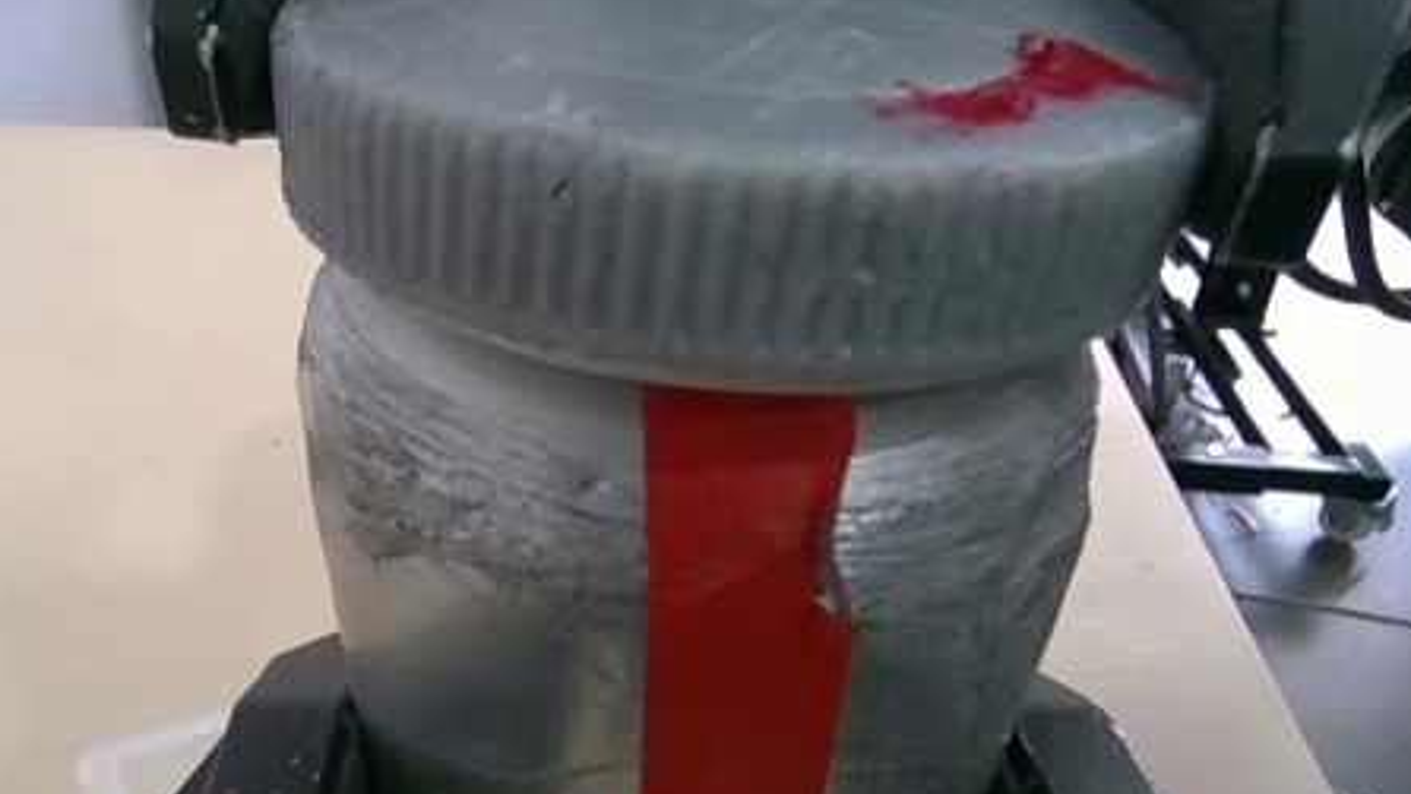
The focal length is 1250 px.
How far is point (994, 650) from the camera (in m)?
0.063
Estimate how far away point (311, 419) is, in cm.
6.8
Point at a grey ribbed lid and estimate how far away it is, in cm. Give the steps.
Pixel: (903, 77)
Edges: (280, 132), (1201, 155)
Span in pixels = √((1201 - 280)² + (155 - 132)²) = 921 px
Actual span ≈ 4.4 cm
Distance from the camera = focal length × actual span / span in pixels = 1250 × 4.4 / 921 = 6.0 cm
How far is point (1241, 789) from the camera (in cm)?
27.9
